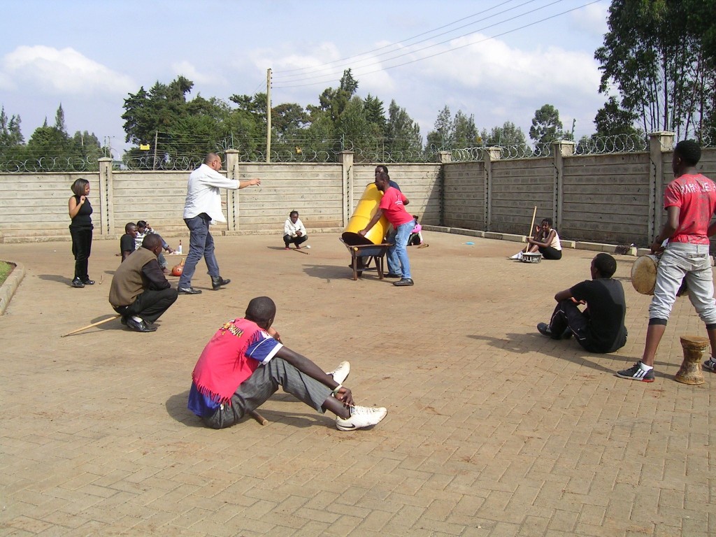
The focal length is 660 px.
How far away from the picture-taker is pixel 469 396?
17.3 feet

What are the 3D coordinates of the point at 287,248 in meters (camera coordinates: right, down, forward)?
(-1.80, -0.51, 16.83)

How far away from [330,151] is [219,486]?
2193cm

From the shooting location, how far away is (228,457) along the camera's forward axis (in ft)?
13.6

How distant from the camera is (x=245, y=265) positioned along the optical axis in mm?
13445

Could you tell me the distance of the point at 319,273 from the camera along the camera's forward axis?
12125 mm

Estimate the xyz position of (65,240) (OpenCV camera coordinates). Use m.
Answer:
(-8.83, -0.85, 19.84)

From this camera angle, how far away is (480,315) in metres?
8.31

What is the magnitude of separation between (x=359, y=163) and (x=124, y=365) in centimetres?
1752

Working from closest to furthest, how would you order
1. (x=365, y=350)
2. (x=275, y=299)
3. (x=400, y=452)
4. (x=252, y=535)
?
(x=252, y=535) → (x=400, y=452) → (x=365, y=350) → (x=275, y=299)

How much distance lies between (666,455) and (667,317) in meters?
1.67

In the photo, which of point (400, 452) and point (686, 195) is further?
point (686, 195)

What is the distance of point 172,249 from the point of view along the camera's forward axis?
57.0 feet

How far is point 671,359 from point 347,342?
10.4 feet

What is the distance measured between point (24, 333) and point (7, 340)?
1.06ft

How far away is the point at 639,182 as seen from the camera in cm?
1566

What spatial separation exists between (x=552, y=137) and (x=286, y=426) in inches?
1953

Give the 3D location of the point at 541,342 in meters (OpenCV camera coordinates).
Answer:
(1.94, 0.79, 6.94)

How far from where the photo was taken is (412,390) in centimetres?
542

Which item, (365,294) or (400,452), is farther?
(365,294)

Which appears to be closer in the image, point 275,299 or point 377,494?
point 377,494

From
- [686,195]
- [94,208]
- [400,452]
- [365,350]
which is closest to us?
[400,452]

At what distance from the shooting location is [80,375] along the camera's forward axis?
590 centimetres
